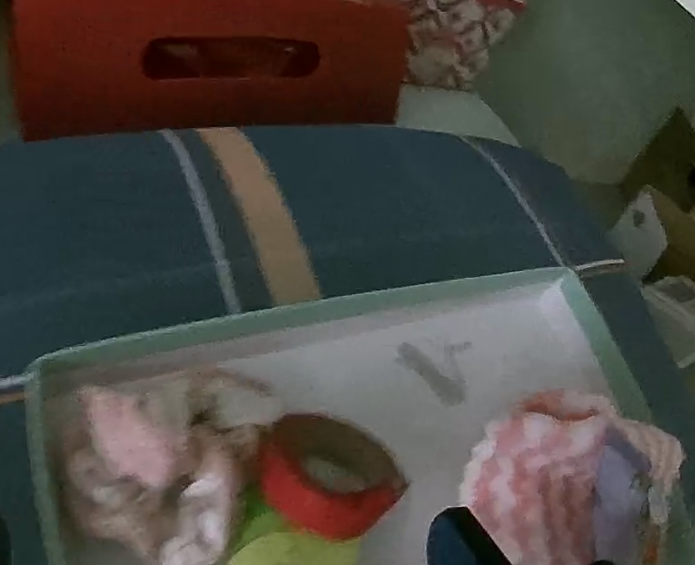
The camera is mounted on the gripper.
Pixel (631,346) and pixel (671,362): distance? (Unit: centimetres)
5.3 cm

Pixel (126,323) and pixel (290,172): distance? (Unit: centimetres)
14.0 cm

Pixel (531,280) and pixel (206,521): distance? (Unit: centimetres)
21.9 cm

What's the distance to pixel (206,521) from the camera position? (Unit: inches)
6.2 in

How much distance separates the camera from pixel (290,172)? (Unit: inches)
12.5 in

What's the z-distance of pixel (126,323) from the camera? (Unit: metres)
0.221 m

